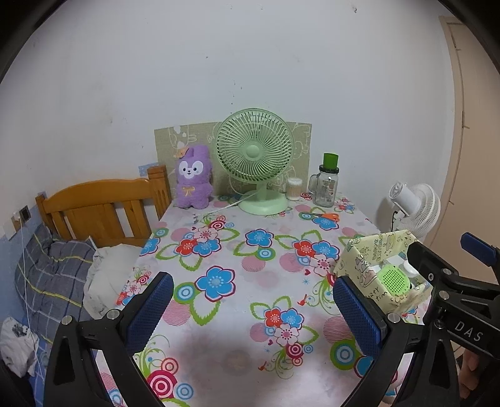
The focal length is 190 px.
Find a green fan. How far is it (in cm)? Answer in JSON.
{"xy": [254, 141], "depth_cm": 45.9}
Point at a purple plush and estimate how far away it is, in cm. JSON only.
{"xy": [193, 168], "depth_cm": 61.3}
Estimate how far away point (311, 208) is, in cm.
64.7
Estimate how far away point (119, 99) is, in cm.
49.9
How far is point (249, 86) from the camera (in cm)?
55.7
